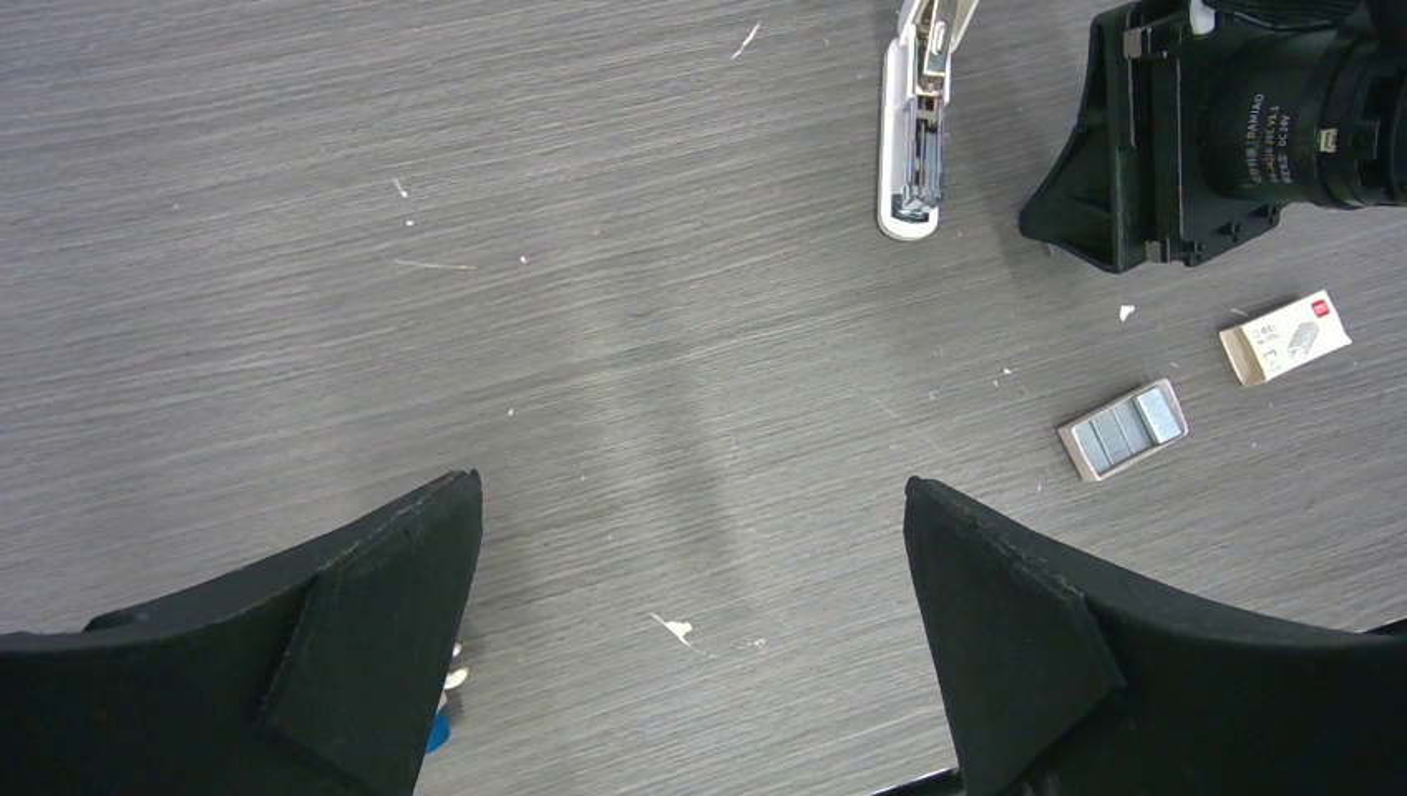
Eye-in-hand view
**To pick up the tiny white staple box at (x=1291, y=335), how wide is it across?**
approx. 30 millimetres

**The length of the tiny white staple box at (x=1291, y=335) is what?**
approx. 58 millimetres

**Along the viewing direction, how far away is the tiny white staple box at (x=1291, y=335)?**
approx. 361 millimetres

